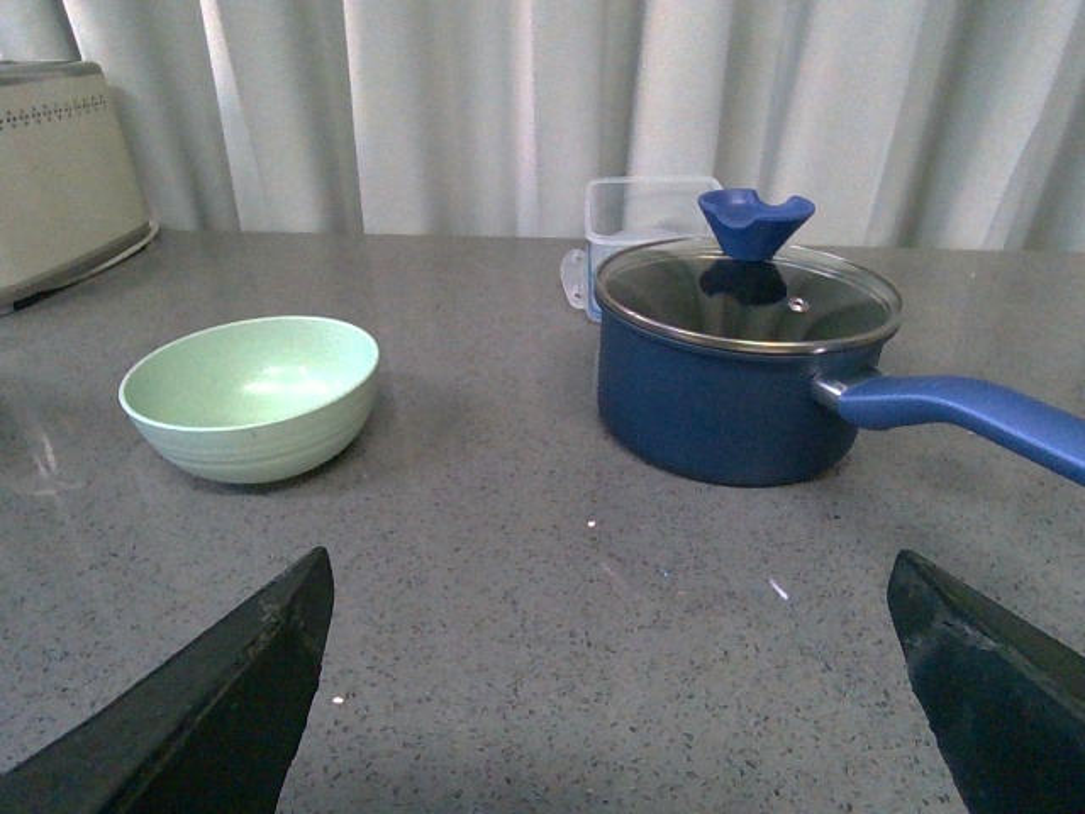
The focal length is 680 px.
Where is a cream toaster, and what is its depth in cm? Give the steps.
Pixel: (73, 211)
Edge pixels: (77, 61), (77, 278)
Span in pixels = 278 - 61 = 217 px
True span ~ 21.3 cm
Depth = focal length * true span / span in pixels = 680 * 21.3 / 217 = 66.7 cm
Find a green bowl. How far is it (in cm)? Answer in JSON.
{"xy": [255, 399], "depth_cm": 43.0}
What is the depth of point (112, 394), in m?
0.465
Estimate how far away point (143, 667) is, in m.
0.271
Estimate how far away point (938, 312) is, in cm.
59.1
